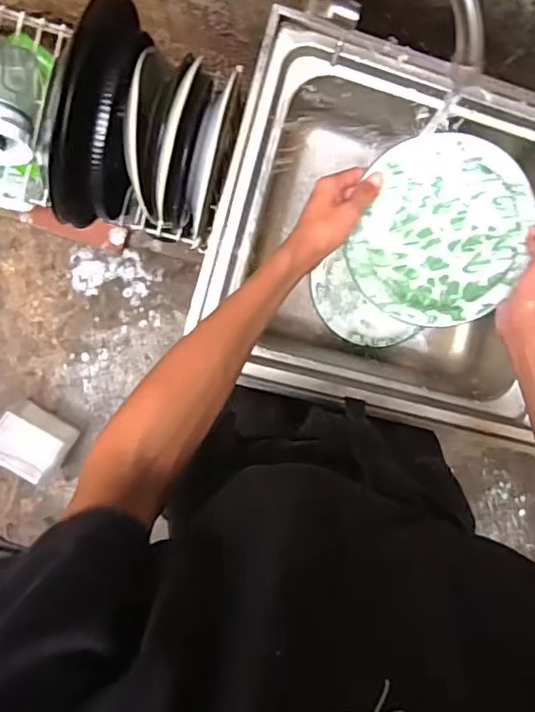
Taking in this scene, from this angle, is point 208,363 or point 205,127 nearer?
point 208,363

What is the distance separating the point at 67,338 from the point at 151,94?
91.5 cm

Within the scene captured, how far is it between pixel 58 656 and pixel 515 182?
0.57 meters

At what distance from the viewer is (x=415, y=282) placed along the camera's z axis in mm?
586

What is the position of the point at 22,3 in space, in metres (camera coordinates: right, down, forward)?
(-0.477, -0.697, 1.069)

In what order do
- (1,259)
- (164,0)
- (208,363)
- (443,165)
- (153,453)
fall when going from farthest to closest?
(1,259) → (164,0) → (443,165) → (208,363) → (153,453)

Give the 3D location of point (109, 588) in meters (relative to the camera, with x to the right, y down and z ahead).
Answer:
(-0.072, 0.106, 0.281)

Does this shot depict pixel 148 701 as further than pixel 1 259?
No

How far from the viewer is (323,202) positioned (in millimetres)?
541

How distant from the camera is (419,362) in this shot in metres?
0.89

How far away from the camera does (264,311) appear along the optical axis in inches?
19.16

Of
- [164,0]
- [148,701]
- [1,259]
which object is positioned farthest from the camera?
[1,259]

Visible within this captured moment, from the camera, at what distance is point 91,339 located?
4.645 feet

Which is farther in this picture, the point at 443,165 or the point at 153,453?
the point at 443,165

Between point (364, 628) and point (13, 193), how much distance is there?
703 mm

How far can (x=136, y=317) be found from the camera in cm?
141.3

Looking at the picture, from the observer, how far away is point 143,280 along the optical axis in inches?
55.39

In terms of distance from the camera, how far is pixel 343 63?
0.67 meters

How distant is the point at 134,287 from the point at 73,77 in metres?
0.89

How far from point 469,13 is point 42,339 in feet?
4.24

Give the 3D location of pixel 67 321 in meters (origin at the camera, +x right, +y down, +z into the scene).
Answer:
(-0.485, -0.095, 1.421)

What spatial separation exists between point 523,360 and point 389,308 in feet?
0.51

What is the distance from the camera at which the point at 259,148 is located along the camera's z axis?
0.69 metres
